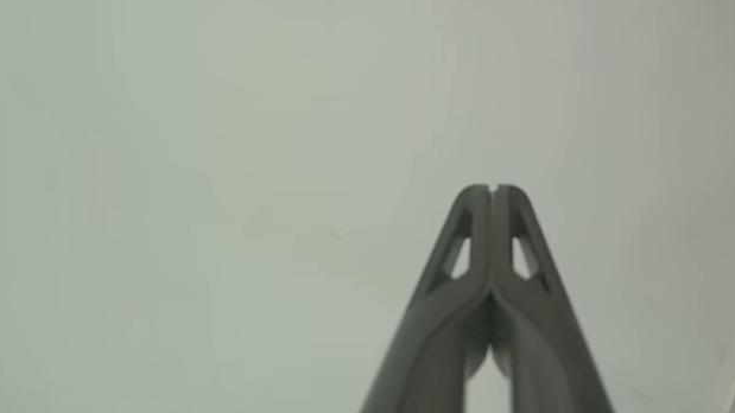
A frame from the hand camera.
- distance camera to the spot at (329, 233): 26.8 inches.
- the spot at (684, 315) distance to camera: 26.6 inches.
- the spot at (680, 46) distance to camera: 20.2 inches.
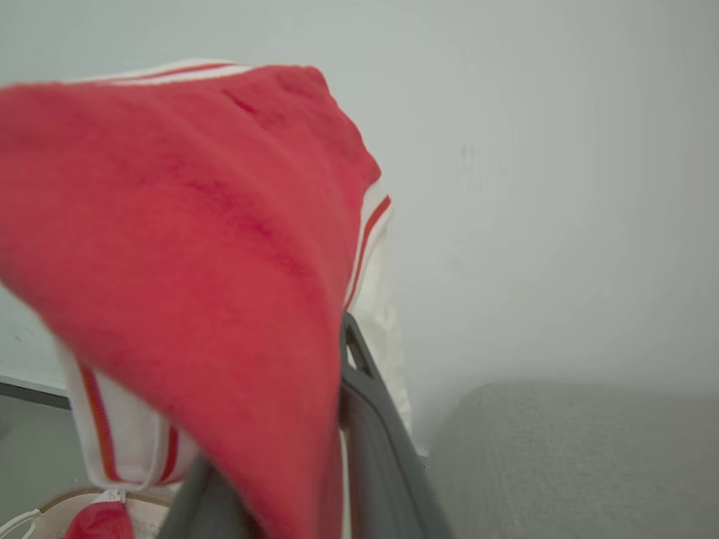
- distance camera to the spot at (99, 40): 20.2 inches.
- the spot at (624, 424) distance to camera: 14.9 inches.
- the spot at (592, 195) distance to camera: 20.4 inches.
